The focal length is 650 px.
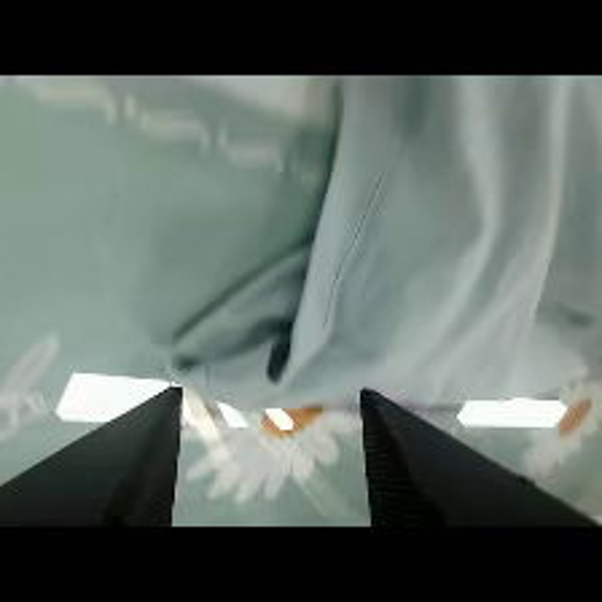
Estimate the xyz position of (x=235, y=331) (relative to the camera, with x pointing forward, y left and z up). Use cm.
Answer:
(27.9, 2.0, -0.9)

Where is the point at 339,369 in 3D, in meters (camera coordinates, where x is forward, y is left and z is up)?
(0.320, -0.029, -0.029)

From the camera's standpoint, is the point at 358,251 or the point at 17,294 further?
the point at 358,251

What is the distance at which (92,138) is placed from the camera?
21.0 centimetres

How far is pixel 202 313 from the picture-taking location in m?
0.266

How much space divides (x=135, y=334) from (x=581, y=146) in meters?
0.263

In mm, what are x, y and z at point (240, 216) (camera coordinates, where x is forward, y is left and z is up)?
(255, 16, 38)

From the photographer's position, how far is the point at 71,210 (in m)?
0.216

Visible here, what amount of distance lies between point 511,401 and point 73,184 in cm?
34.3

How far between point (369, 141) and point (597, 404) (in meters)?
0.370

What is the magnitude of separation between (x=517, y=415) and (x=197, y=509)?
10.00 inches

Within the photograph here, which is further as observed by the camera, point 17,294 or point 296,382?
point 296,382

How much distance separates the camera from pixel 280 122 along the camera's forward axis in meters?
0.248

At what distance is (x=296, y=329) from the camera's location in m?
0.298

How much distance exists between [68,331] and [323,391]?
135mm

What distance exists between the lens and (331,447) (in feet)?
1.153

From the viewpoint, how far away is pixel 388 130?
27.5 centimetres

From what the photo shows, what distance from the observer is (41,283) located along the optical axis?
221 millimetres

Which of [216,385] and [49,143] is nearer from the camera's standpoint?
[49,143]

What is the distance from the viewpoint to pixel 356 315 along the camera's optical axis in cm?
31.3
